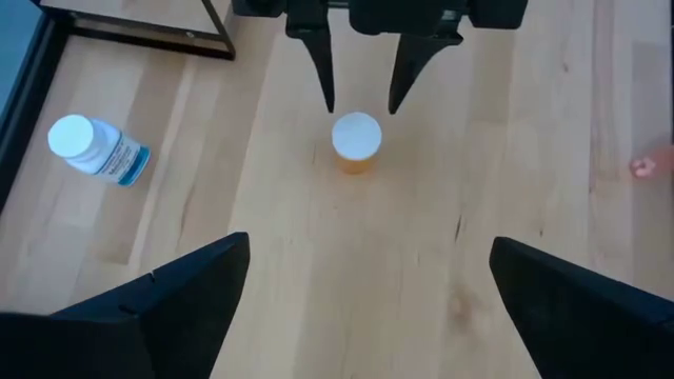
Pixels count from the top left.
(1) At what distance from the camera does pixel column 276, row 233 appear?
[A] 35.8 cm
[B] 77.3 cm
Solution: A
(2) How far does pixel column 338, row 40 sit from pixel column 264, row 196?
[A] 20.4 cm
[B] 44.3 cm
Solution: A
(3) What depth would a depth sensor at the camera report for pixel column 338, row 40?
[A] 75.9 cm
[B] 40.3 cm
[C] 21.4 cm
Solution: B
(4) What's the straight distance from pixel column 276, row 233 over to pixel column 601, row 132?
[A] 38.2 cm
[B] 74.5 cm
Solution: A
